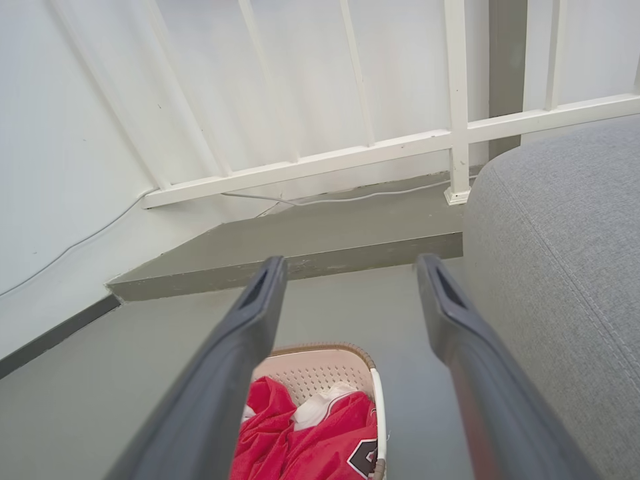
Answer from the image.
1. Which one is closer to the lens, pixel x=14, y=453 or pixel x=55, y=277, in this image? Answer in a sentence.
Of the two, pixel x=14, y=453 and pixel x=55, y=277, the one nearest the camera is pixel x=14, y=453.
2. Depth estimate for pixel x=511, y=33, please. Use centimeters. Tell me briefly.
The scene depth at pixel x=511, y=33 is 75.2 cm.
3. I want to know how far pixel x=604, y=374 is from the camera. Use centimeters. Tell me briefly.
The z-distance from the camera to pixel x=604, y=374 is 19.6 cm.
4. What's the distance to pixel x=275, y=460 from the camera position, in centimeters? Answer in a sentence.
As far as I can tell, pixel x=275, y=460 is 44.1 cm from the camera.
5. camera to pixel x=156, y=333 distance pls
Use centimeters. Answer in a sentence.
In this image, the depth of pixel x=156, y=333 is roughly 84.1 cm.
